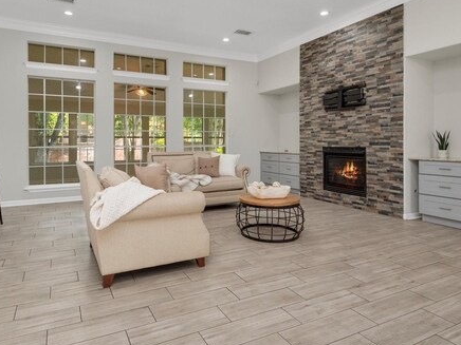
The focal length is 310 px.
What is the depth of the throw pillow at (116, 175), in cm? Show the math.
Endpoints: (98, 176), (131, 176)
Real size: about 32.1 cm
Size in the image = 131 - 98 = 33 px
Depth = focal length * real size / size in the image = 310 * 32.1 / 33 = 301.5 cm
